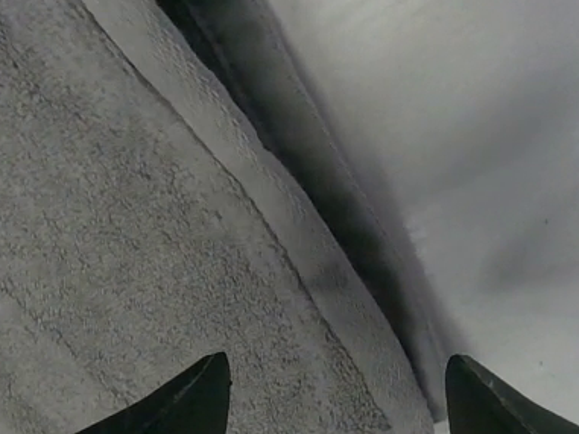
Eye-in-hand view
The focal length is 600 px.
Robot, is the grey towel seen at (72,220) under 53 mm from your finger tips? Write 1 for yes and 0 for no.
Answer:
0
